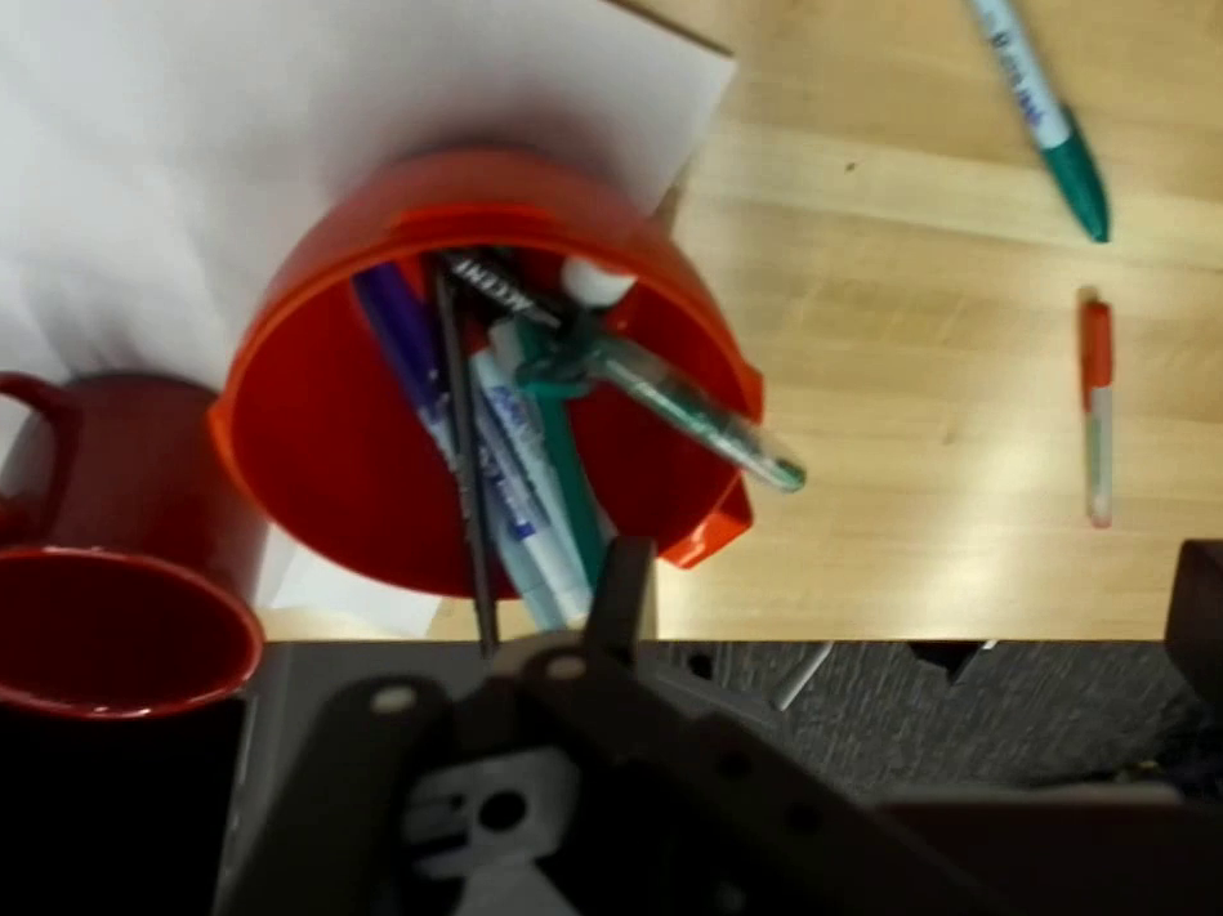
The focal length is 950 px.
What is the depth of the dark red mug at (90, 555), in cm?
32.1
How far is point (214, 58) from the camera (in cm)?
25.1
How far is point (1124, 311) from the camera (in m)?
0.375
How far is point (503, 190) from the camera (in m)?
0.226
